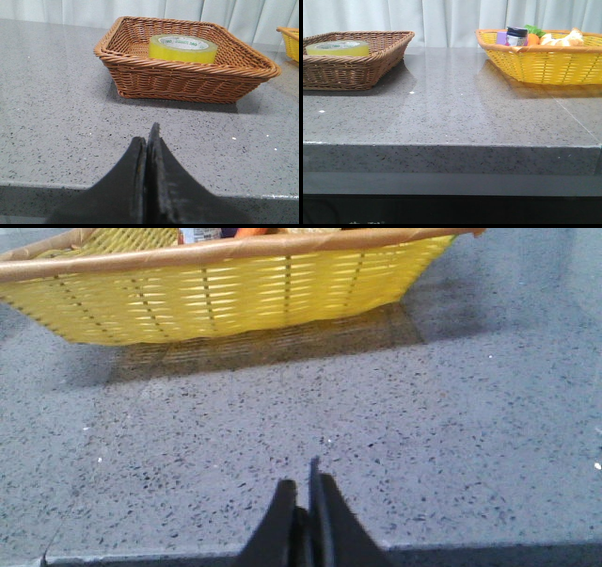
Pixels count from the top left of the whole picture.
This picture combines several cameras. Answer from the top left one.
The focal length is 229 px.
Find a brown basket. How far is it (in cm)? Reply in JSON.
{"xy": [187, 81], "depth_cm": 29.7}
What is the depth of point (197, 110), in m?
0.315
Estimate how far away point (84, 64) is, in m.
0.432
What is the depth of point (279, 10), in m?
0.735
